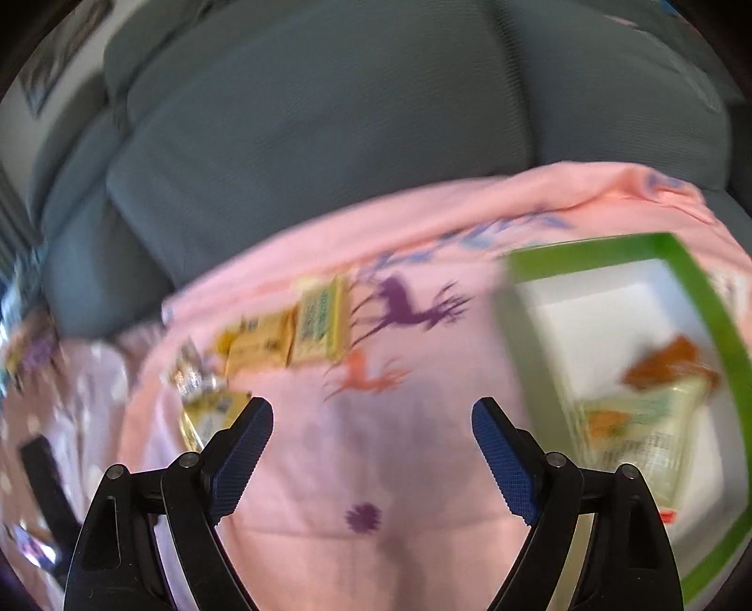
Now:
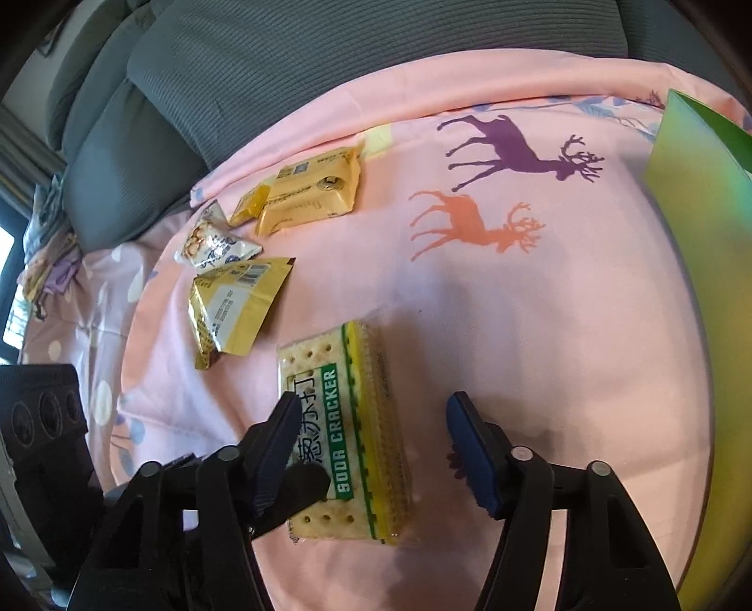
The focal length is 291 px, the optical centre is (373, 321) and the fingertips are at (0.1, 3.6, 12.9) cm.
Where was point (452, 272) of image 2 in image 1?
[347, 410]
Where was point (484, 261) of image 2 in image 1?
[367, 400]
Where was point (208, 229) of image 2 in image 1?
[187, 363]
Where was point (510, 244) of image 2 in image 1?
[384, 388]
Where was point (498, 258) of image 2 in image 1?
[376, 398]
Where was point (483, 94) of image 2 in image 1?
[386, 245]
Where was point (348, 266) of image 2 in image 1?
[285, 405]
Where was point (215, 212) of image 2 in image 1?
[190, 349]
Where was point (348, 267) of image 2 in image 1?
[286, 406]
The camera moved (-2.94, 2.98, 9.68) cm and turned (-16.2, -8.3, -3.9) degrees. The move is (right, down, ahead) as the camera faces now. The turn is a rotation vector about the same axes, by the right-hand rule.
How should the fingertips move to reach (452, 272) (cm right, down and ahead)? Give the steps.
In image 1: (347, 410)
Lens distortion: too large to triangulate
Estimated depth: about 13.9 cm
Right of the camera = (x - centre x) * depth / focal length = (452 - 373) * 13.9 / 291 = 3.8 cm
Down from the camera = (y - centre y) * depth / focal length = (272 - 321) * 13.9 / 291 = -2.3 cm
From the fingertips = (right, down, depth) - fingertips = (3.8, -2.3, 13.9) - (0.1, 3.6, 12.9) = (3.7, -5.9, 1.0) cm
Would the fingertips close on that exact spot? no
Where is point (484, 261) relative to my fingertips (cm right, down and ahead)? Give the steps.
In image 1: (367, 400)
Lens distortion: too large to triangulate
Estimated depth: about 13.4 cm
Right of the camera: about 5.5 cm
Down from the camera: about -3.0 cm
From the fingertips = (right, down, depth) - fingertips = (5.5, -3.0, 13.4) - (0.1, 3.6, 12.9) = (5.4, -6.6, 0.5) cm
Would the fingertips close on that exact spot? no
